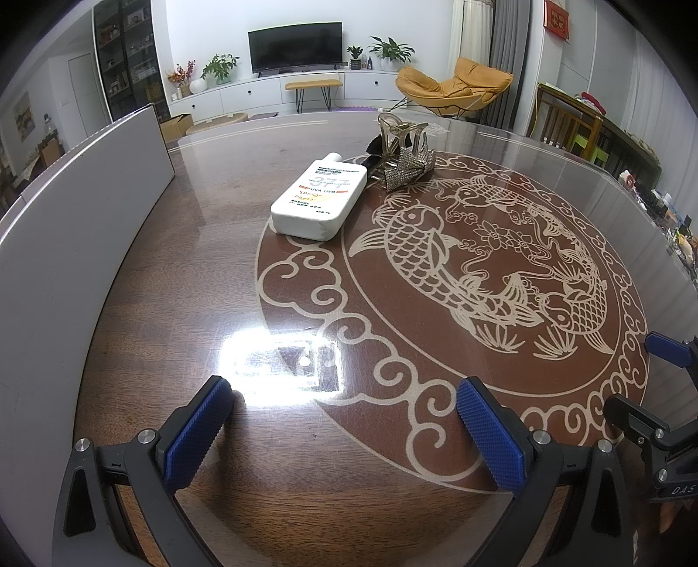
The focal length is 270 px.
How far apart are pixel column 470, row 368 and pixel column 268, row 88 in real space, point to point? Close to 275.4 cm.
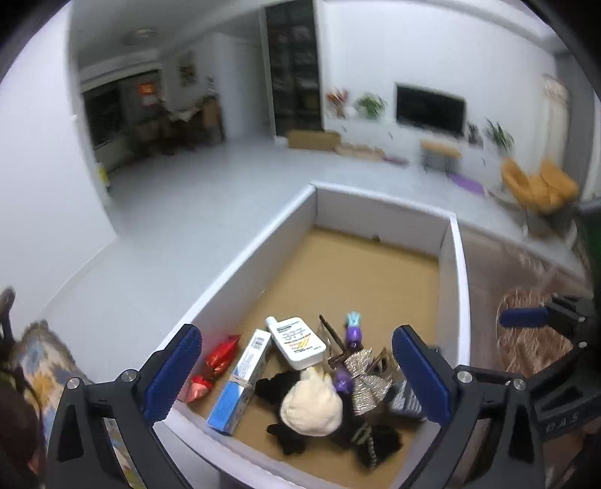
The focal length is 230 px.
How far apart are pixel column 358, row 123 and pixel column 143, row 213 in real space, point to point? Close to 260.9 cm.
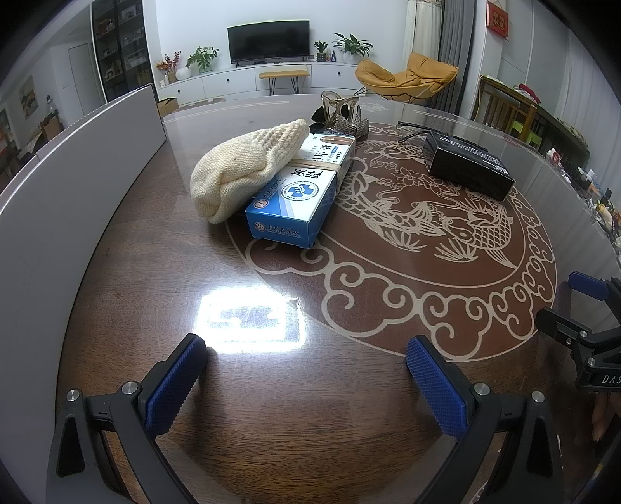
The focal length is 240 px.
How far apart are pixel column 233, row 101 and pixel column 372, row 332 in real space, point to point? Close to 49.4 cm.
